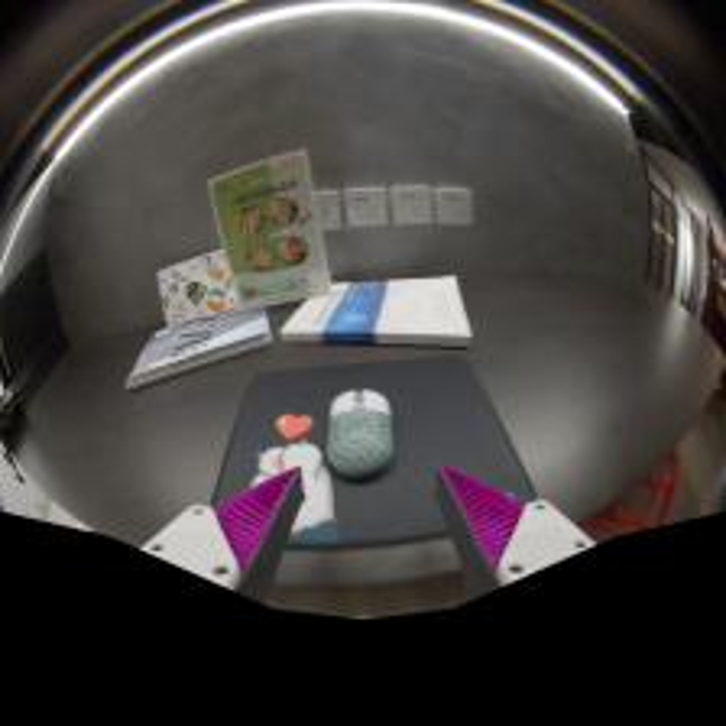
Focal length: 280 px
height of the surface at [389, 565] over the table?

0 mm.

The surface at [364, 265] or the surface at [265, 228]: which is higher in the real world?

The surface at [265, 228].

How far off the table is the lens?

224 mm.

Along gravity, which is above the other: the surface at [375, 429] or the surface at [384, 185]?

The surface at [384, 185].

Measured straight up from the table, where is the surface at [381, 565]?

0 mm.

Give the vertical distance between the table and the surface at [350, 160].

307 mm.

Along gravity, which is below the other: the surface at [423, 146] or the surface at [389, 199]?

The surface at [389, 199].

